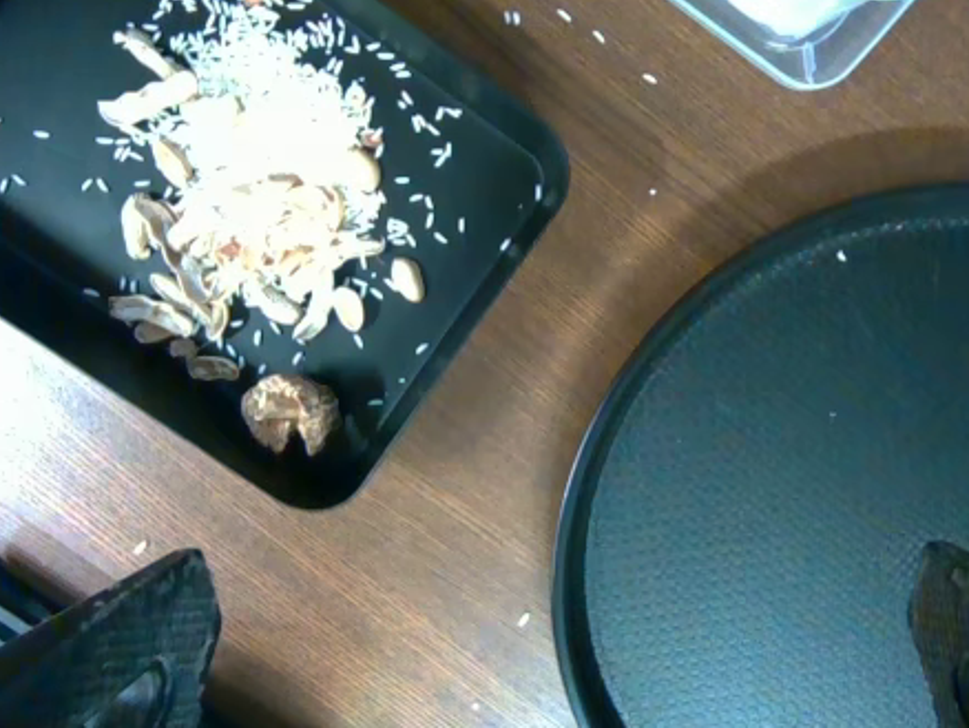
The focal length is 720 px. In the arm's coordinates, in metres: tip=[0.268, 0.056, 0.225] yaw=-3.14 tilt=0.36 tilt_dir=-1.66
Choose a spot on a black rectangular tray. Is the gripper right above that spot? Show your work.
Black rectangular tray: at (25, 63)
Where the gripper would land: (549, 358)
Gap right in the image ~ -0.227 m
Gap up in the image ~ 0.127 m
Image right, in the arm's axes = (cos(yaw), sin(yaw)) = (cos(-3.14), sin(-3.14)) = (-1.000, -0.002)
Image up, in the arm's axes = (-sin(yaw), cos(yaw)) = (0.002, -1.000)
Move = gap right * image right + gap up * image up = -0.227 * (-1.000, -0.002) + 0.127 * (0.002, -1.000) = (0.227, -0.127) m
New position = tip + move = (0.268, 0.056) + (0.227, -0.127) = (0.495, -0.071) m
Distance to move = sqrt(0.227**2 + (-0.127)**2) = 0.260 m
Lined up (within 0.02 m)? 0.260 >= 0.02, so no
